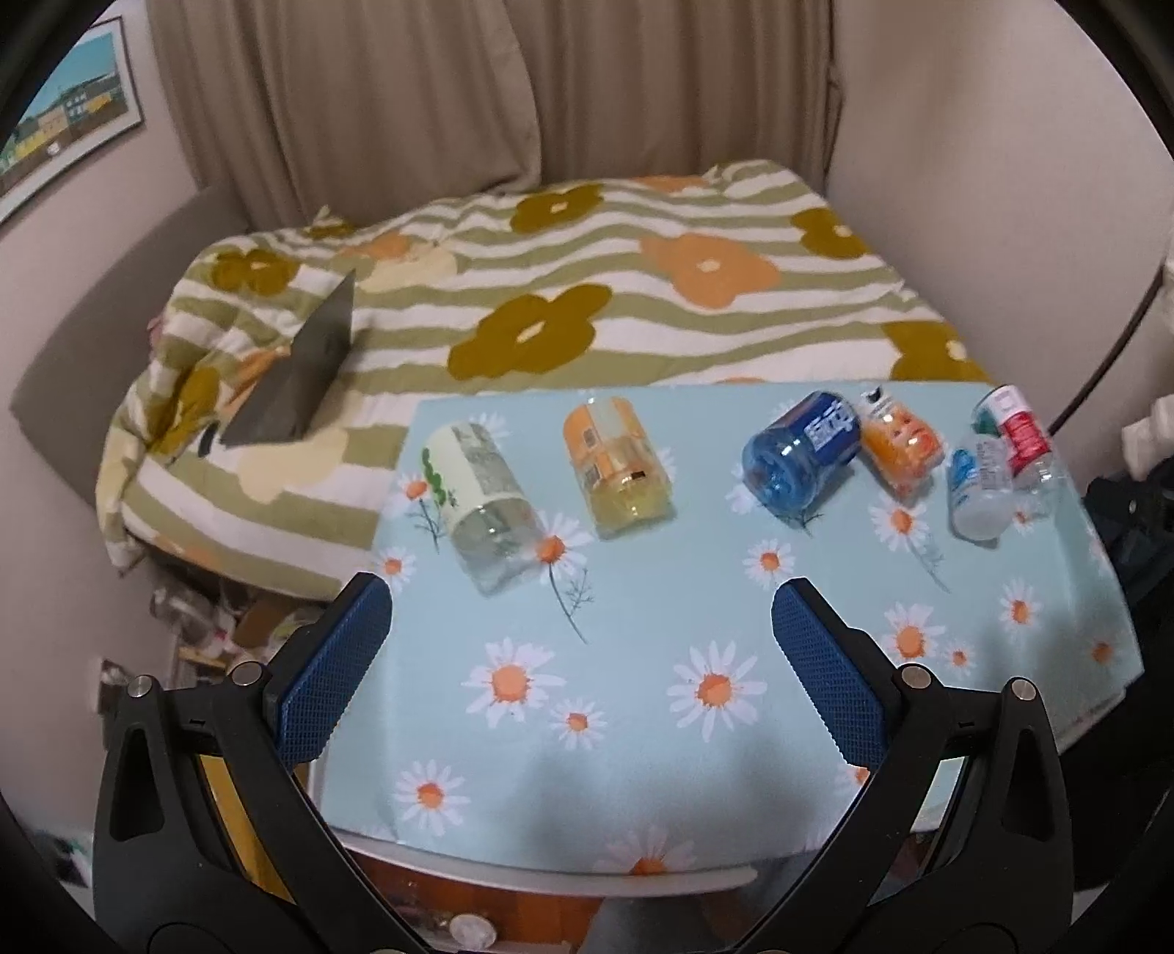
[request] Would a finger opening of 0.08 metres be too small for the yellow cup located at (621, 467)? Answer in JSON.
[reply] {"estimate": false}
[request] Locate the orange cup located at (899, 445) first; is the green-label cup located at (478, 500) on its left or right side in the image? Answer in JSON.
[reply] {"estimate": "left"}
[request] which way does the orange cup located at (899, 445) need to move to get to the yellow cup located at (621, 467)? left or right? Answer in JSON.
[reply] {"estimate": "left"}
[request] The half-open laptop stays where it is. Does the yellow cup located at (621, 467) need to be moved left or right to reach it? Answer in JSON.
[reply] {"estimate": "left"}
[request] Pretend the robot grabs the blue cup located at (800, 456) and brings it to the half-open laptop. Does the gripper carry it left or right in the frame? Answer in JSON.
[reply] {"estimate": "left"}
[request] When the half-open laptop is the comparison point, does the green-label cup located at (478, 500) sit closer to the camera or farther from it? Answer in JSON.
[reply] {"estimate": "closer"}
[request] The half-open laptop is staying where it is; to get the yellow cup located at (621, 467) there, must it go farther from the camera or closer to it? Answer in JSON.
[reply] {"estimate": "farther"}
[request] From where the camera sits, is the orange cup located at (899, 445) closer or farther than the half-open laptop? Answer in JSON.
[reply] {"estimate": "closer"}
